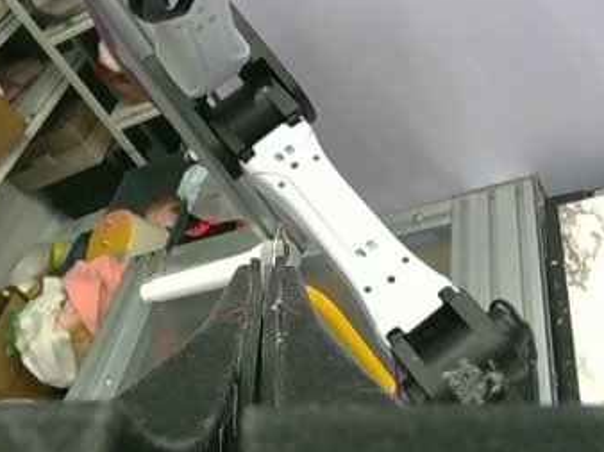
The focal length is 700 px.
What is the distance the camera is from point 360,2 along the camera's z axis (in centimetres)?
64.0

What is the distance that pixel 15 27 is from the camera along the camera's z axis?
2496mm

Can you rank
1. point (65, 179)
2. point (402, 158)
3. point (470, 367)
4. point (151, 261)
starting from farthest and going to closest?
point (65, 179) → point (151, 261) → point (402, 158) → point (470, 367)

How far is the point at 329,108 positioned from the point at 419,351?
33.7 centimetres

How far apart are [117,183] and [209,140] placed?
239.3 centimetres

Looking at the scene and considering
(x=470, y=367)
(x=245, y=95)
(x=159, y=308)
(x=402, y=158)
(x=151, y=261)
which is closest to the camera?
(x=470, y=367)

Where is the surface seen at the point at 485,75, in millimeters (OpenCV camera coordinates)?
(177, -145, 671)

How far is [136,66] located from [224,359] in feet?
1.699

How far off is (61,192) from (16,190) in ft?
0.645

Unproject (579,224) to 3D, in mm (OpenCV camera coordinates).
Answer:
(268, -2, 677)

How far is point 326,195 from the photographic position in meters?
0.532

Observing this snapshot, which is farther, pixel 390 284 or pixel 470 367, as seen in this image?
pixel 390 284

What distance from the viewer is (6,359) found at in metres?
2.027

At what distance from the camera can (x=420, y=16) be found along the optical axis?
639 mm

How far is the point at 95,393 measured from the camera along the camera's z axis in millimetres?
856

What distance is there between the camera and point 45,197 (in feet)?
9.567

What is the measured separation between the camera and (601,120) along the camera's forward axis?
2.230 ft

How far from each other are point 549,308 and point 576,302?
24 mm

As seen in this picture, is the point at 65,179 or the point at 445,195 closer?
the point at 445,195

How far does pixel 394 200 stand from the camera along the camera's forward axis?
0.816 metres

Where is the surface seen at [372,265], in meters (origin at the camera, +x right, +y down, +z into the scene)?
(0.050, 0.028, 0.503)

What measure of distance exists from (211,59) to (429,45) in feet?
0.810

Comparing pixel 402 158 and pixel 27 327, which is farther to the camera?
pixel 27 327
